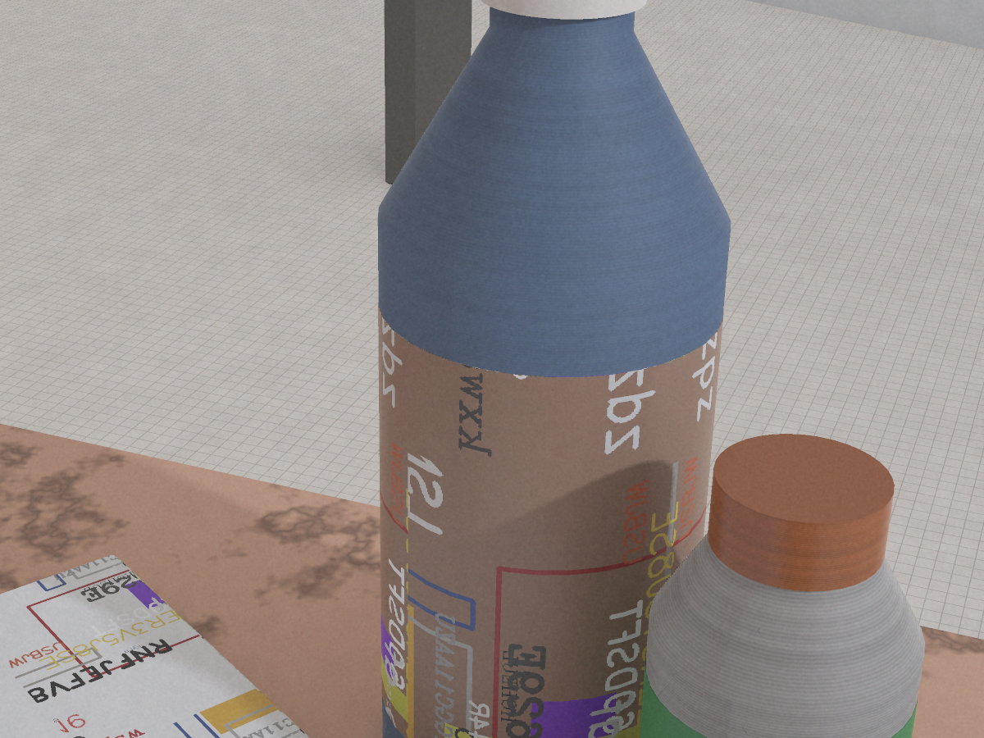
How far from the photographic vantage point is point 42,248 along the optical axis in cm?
253.3

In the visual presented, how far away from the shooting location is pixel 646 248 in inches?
11.65

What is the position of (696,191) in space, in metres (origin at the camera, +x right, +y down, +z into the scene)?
(0.037, -0.032, 0.307)

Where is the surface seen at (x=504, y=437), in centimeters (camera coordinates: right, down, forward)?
(0.2, 1.2, 30.6)

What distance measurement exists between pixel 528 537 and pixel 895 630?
0.226ft

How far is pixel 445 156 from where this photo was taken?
0.30 meters

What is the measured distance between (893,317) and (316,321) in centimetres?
80.1

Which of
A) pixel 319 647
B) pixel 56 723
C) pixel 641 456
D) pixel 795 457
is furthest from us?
pixel 319 647

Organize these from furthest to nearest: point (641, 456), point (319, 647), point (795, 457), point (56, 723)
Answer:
point (319, 647) > point (56, 723) > point (641, 456) > point (795, 457)

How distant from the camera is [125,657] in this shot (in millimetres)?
374

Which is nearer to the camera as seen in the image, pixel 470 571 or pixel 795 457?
pixel 795 457

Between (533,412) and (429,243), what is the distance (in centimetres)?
3.5

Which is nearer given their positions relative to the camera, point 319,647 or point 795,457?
point 795,457

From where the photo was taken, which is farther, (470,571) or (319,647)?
(319,647)

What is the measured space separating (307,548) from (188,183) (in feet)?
7.93

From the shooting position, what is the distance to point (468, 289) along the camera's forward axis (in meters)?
0.30

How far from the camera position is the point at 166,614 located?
0.39 metres

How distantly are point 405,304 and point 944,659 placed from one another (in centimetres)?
17.8

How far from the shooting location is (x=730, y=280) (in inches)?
97.63

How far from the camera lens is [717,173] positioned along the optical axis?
9.488 ft

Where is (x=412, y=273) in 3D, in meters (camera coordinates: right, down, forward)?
(-0.014, -0.017, 0.304)

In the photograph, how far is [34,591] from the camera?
1.300ft

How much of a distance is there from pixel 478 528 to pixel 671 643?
0.151 ft
